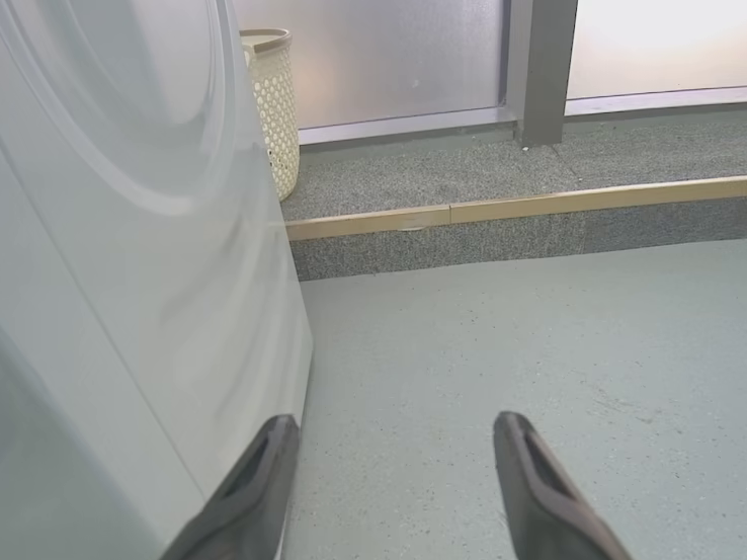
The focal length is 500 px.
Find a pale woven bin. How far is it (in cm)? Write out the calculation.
Location: (264, 43)
Edges: (264, 30), (289, 192)
Apparent size = √((289 - 264)² + (192 - 30)²) = 164 px
True size ≈ 26.1 cm
Depth = focal length × true size / apparent size = 500 × 26.1 / 164 = 79.6 cm
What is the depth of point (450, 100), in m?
1.092
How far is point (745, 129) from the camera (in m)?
1.019
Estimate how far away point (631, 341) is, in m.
0.744
